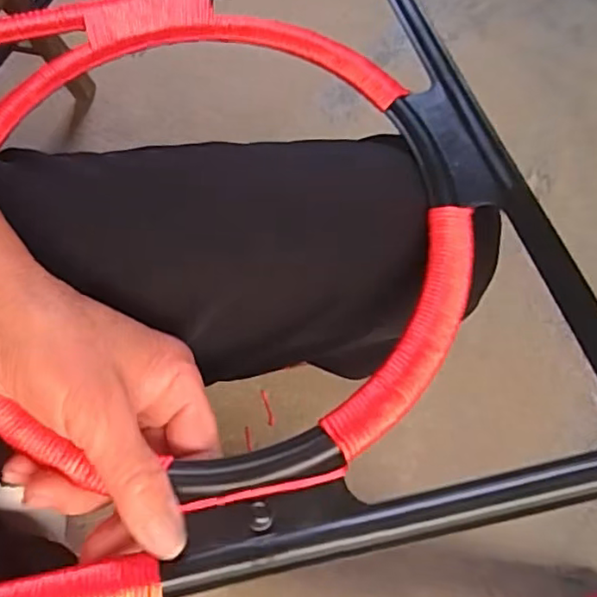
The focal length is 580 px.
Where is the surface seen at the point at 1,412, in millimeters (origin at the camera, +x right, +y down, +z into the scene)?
(-133, 51, 253)

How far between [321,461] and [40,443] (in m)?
0.119

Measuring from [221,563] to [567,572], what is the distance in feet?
2.247

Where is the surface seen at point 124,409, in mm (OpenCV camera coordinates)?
(-69, 42, 229)

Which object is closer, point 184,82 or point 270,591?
point 270,591

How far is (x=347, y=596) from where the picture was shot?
2.485 feet

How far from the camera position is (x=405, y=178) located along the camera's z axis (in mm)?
309

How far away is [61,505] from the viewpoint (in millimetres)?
243

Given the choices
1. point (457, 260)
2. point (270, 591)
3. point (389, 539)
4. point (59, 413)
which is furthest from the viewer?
point (270, 591)

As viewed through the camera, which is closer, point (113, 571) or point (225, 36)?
point (113, 571)

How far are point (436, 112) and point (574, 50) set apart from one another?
867 mm

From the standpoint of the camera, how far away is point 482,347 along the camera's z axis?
2.951ft

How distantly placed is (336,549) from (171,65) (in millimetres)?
823

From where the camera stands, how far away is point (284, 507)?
0.252 m

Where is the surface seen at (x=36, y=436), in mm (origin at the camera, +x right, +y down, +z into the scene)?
(-115, 60, 252)

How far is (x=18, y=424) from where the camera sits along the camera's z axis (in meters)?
0.252

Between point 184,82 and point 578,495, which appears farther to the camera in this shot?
point 184,82

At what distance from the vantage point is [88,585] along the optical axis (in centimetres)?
23.6

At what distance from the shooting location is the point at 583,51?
3.392ft

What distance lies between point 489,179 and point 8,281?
9.18 inches

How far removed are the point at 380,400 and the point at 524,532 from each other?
2.046ft

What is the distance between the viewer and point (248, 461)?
25.7 centimetres

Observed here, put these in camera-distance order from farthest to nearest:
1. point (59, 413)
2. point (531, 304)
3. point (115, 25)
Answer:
point (531, 304)
point (115, 25)
point (59, 413)
